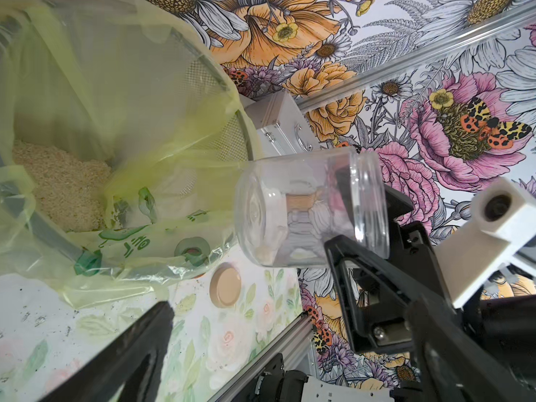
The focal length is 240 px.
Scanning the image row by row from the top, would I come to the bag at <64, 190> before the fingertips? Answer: Yes.
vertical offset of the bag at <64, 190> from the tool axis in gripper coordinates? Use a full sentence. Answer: The up/down move of the end effector in its own frame that lines it up with the bag at <64, 190> is 2.9 in down.
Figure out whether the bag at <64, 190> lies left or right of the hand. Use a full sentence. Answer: With respect to the fingers, the bag at <64, 190> is located on the left.
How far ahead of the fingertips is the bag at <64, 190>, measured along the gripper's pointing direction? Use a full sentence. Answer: The axial distance from the jaws to the bag at <64, 190> is 8.7 in.
